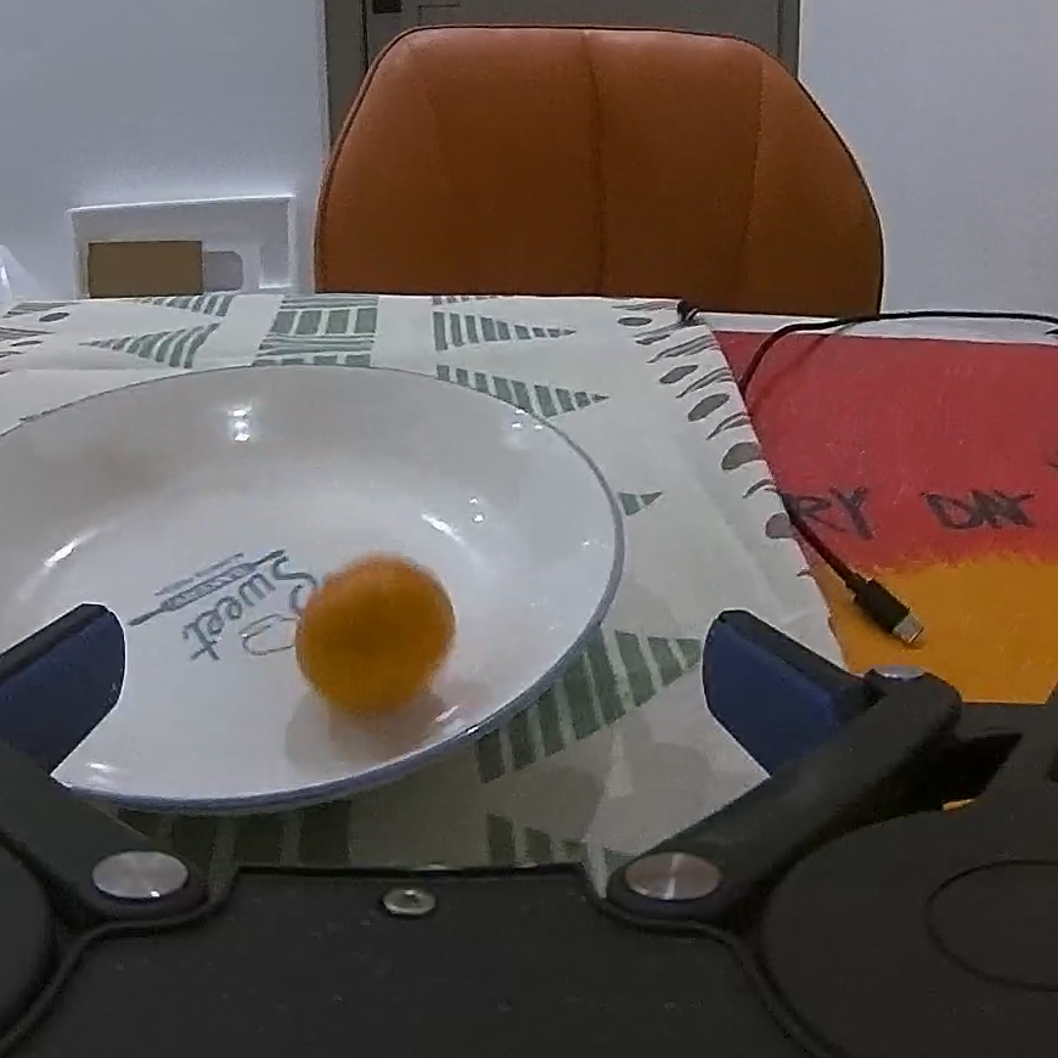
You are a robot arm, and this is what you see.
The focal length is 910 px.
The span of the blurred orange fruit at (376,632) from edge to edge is 0.034m.
